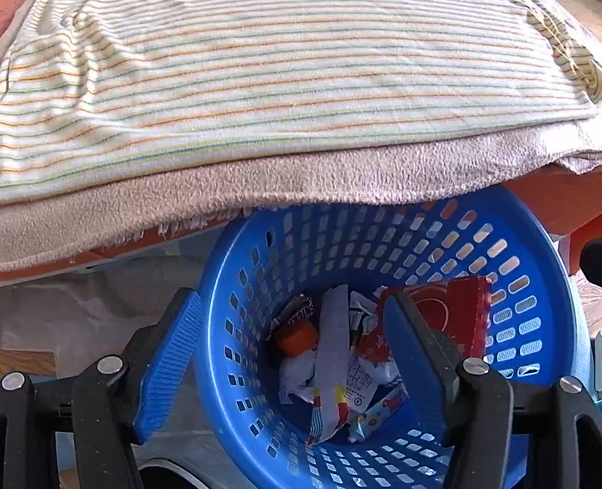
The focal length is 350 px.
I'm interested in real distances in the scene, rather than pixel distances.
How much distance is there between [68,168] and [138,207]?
0.140 ft

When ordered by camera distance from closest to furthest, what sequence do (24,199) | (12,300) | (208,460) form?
(24,199), (208,460), (12,300)

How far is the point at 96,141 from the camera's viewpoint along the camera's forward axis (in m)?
0.143

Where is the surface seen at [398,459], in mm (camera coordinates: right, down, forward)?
(85, 190, 257)

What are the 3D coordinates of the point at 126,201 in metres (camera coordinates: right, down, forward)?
(-0.075, -0.017, 0.138)

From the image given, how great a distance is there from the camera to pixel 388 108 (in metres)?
0.168

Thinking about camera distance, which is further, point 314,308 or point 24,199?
point 314,308

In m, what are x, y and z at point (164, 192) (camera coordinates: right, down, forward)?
(-0.058, -0.021, 0.140)

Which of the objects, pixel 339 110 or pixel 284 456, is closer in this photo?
pixel 339 110

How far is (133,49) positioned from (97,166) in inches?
3.60

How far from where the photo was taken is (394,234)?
1.058ft

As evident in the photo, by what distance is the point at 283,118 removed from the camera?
0.523ft

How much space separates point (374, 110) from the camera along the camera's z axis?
0.166 metres

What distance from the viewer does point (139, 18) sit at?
18.5 cm

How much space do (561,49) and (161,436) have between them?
598 mm

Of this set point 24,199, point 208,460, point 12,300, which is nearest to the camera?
point 24,199

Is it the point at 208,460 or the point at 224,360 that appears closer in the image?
the point at 224,360

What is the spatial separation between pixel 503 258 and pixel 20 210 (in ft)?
1.062

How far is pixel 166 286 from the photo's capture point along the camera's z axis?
1.400 feet

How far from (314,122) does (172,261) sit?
345 millimetres

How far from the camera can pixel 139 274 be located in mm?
432

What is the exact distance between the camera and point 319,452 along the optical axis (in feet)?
0.928

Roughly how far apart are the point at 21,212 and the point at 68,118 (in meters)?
0.056
